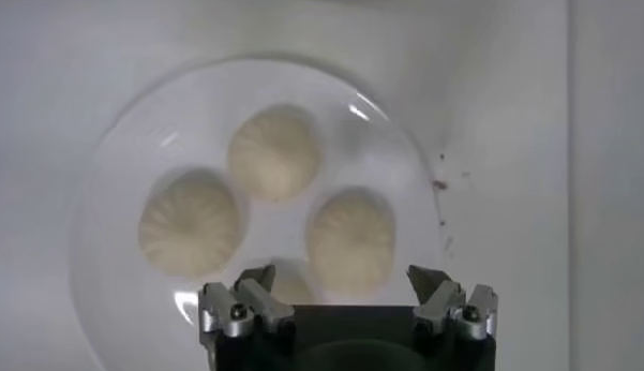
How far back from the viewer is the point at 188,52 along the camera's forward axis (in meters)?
0.311

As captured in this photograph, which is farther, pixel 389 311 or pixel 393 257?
pixel 393 257

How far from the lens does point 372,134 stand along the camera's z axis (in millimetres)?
307

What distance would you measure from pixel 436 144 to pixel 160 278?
10.82 inches

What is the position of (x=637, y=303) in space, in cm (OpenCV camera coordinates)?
(28.0, 10.5, 30.5)

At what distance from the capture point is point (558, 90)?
0.349m

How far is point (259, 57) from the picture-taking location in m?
0.296

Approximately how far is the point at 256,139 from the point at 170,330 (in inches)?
7.02

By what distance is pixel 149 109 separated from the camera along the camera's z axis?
0.944 ft

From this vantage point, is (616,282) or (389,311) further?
(616,282)

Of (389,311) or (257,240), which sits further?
(257,240)

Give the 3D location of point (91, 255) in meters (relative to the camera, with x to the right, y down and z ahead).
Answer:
(-0.190, 0.058, 0.289)

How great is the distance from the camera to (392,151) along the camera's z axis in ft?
1.006

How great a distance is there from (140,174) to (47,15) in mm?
158

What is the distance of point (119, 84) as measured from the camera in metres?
0.304

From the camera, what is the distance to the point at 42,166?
0.294m

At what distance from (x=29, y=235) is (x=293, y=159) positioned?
227 millimetres

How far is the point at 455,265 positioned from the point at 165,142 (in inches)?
11.13

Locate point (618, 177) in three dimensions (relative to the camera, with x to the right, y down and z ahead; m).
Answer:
(0.271, -0.007, 0.314)

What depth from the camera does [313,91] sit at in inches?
11.86

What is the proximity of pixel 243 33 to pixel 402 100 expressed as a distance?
0.516 ft
